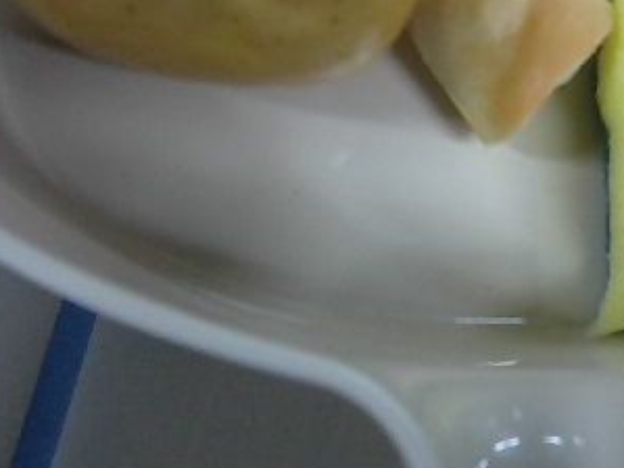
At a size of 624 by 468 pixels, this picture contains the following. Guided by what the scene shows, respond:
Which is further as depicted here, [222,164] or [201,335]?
[222,164]

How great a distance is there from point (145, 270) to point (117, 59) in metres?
0.037

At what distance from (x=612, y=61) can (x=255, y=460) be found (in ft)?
0.463

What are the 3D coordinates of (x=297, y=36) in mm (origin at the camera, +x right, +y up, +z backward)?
(-2, 31, -157)

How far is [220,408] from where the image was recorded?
259 mm

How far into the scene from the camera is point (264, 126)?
188 mm

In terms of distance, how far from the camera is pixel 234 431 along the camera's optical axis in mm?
258

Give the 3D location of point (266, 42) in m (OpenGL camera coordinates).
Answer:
(-0.007, 0.031, -0.159)

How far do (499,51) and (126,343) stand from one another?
5.34 inches

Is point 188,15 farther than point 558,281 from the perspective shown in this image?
No

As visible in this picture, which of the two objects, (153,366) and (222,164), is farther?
(153,366)

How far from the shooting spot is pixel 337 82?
0.616 feet

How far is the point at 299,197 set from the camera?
18.7 centimetres

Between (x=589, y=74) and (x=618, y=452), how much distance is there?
95mm

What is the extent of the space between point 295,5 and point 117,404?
0.466 feet

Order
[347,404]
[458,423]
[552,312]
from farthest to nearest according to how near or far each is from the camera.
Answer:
[347,404], [552,312], [458,423]

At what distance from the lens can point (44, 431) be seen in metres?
0.261

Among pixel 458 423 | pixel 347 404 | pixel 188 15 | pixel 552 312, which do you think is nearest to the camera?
pixel 458 423

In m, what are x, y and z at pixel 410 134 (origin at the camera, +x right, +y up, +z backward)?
(0.019, 0.019, -0.188)

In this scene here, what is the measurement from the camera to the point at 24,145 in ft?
0.602

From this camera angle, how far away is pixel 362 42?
0.162 meters

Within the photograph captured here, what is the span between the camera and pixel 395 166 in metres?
0.187

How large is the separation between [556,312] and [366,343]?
4.2cm
